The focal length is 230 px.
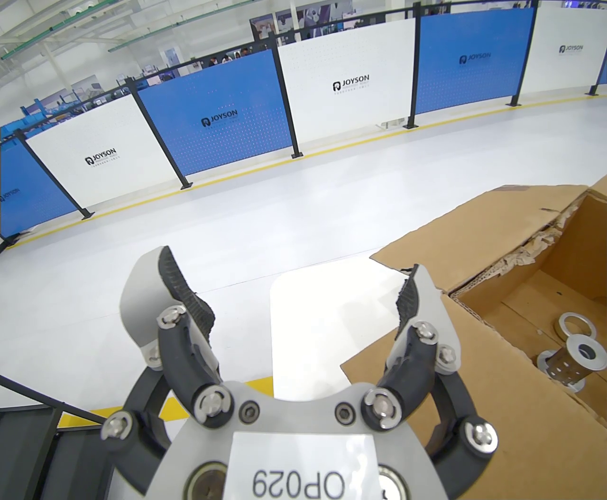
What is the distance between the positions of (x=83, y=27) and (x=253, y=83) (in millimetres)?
4939

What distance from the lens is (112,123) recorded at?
7.267 feet

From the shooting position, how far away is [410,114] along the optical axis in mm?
2579

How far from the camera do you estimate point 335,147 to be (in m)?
2.684

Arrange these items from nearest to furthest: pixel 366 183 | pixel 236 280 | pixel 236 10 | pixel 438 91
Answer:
pixel 236 280 < pixel 366 183 < pixel 438 91 < pixel 236 10

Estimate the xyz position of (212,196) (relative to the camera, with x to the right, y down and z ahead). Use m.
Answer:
(-0.853, -0.616, 2.381)

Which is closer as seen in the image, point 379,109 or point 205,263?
point 205,263

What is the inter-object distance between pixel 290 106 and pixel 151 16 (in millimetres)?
4365

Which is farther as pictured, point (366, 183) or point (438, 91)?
point (438, 91)

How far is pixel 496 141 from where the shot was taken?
210.2 cm

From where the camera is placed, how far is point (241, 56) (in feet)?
6.893

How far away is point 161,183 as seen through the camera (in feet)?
8.833

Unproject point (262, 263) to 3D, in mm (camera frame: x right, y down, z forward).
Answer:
(-205, 55, 1499)

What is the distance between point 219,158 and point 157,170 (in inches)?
28.46

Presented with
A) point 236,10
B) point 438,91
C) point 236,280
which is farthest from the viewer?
point 236,10

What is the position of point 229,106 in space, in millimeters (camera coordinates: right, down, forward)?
(-670, -1539, 2308)

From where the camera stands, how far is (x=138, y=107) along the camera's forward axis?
218.1 cm

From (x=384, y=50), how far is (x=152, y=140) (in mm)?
2586

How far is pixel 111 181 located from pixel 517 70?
503.4 centimetres

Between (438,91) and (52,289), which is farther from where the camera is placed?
(438,91)

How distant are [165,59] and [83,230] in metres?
4.213

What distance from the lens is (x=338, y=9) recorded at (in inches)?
163.00

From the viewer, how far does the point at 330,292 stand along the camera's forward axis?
49.9 centimetres
